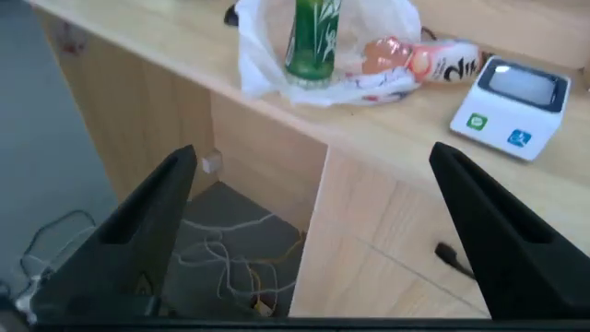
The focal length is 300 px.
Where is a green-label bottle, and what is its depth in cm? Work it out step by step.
Position in the image: (314, 32)
Opposite edges: (289, 40), (335, 45)
Span in the image = √((335 - 289)² + (45 - 40)²) = 46 px
Physical span ≈ 6.0 cm
Distance = focal length × physical span / span in the image = 300 × 6.0 / 46 = 39.1 cm
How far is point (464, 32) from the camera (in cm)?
66.5
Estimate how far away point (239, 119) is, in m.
1.294
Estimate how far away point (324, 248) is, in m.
0.529
